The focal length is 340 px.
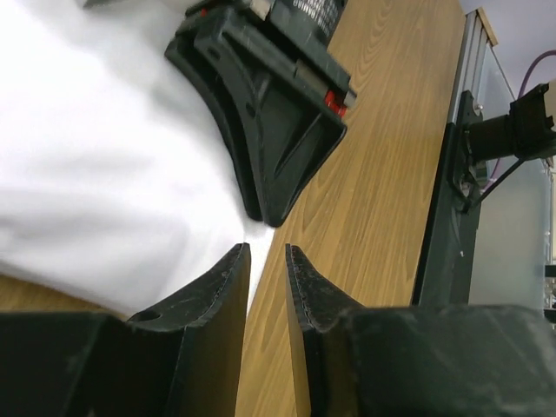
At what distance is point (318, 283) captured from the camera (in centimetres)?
9.8

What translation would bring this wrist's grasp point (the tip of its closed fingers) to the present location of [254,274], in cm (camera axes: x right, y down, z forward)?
(-1.3, 2.8, 9.4)

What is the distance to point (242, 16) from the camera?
0.166 meters

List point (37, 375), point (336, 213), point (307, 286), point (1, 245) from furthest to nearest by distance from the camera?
1. point (336, 213)
2. point (1, 245)
3. point (307, 286)
4. point (37, 375)

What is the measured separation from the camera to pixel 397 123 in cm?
40.8

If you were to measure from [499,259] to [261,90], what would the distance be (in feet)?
1.920

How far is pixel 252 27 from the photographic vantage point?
0.169 meters

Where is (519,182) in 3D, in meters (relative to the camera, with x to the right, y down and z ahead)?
(0.512, -0.067, 0.721)

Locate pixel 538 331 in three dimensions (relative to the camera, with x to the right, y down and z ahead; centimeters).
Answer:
(2.6, 1.2, 3.4)

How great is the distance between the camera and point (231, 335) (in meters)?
0.106

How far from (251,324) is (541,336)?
0.719ft

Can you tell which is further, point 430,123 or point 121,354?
point 430,123

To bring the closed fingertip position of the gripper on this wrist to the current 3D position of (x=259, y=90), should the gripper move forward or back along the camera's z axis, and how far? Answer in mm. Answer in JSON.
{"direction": "forward", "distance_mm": 37}

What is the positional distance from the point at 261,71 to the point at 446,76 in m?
0.461

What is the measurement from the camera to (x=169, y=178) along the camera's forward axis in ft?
0.686

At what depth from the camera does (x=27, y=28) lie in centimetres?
16.8

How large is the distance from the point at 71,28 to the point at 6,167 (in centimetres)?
8.3

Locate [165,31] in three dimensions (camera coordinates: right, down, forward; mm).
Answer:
(-74, -117, 217)

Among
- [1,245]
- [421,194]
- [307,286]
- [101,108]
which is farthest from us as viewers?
[421,194]

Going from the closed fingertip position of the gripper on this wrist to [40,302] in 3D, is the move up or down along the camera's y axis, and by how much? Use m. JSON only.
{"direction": "down", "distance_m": 0.026}

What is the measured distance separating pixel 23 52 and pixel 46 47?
1.1 cm

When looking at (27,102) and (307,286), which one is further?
(27,102)

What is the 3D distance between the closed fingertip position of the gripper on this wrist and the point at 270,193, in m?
0.072

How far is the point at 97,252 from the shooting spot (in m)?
0.178

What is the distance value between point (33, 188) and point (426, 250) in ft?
1.328

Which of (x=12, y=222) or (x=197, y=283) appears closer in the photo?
(x=197, y=283)

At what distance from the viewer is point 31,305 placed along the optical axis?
158mm
